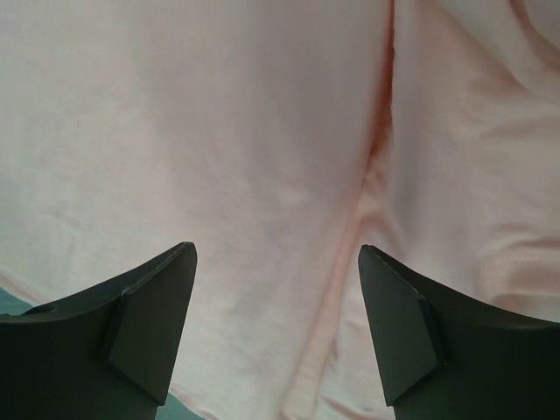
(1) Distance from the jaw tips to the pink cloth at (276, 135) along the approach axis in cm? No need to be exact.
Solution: 7 centimetres.
